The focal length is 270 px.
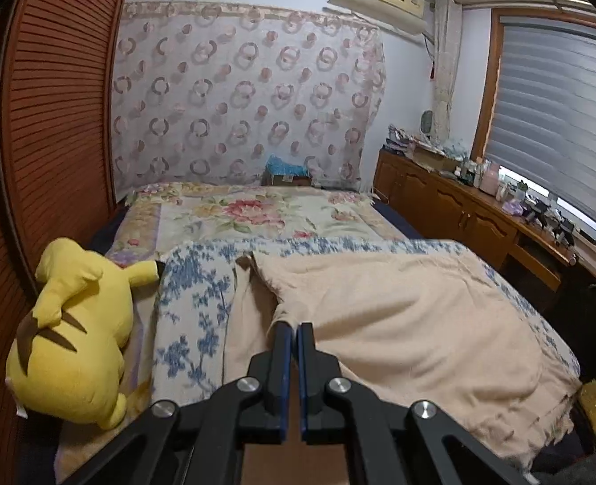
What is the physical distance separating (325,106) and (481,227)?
1.522 m

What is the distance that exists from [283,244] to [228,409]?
0.433 metres

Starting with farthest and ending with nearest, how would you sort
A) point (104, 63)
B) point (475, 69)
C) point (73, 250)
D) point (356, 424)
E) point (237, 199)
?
point (475, 69)
point (237, 199)
point (104, 63)
point (73, 250)
point (356, 424)

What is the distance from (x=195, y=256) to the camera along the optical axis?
1.366 ft

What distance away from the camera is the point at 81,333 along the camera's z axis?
0.354 m

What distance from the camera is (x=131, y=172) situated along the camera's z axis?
1.870 metres

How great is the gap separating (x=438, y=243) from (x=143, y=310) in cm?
76.0

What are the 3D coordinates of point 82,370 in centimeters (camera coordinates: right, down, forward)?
(-34.9, 19.9, 30.0)

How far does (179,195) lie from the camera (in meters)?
1.307

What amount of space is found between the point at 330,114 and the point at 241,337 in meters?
2.210

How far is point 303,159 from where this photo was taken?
226.3 centimetres

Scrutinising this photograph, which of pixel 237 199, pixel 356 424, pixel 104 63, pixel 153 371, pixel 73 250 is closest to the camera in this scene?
pixel 356 424

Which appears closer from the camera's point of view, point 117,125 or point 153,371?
point 153,371

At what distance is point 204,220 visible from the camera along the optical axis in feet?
3.770

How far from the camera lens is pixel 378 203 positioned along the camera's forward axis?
5.543ft

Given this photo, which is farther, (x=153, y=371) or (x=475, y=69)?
(x=475, y=69)

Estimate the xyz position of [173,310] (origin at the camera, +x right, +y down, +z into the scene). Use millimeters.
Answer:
(-156, 82, 309)

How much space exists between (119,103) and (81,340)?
6.595 feet

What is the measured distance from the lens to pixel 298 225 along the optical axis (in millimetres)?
1235

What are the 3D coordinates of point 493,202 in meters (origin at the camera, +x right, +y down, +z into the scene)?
(1.262, -0.279, 1.429)

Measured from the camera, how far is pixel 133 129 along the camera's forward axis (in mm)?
1719

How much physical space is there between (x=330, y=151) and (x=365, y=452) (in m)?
2.392
